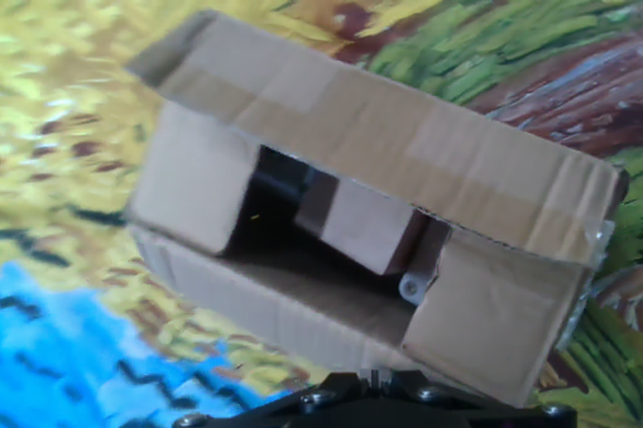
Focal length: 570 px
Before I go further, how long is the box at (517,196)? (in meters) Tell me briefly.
The longest side of the box at (517,196) is approximately 0.208 m.
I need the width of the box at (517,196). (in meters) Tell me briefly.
The box at (517,196) is roughly 0.131 m across.
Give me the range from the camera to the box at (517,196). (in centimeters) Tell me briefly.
From the viewpoint of this photo, the box at (517,196) is 21.5 cm away.
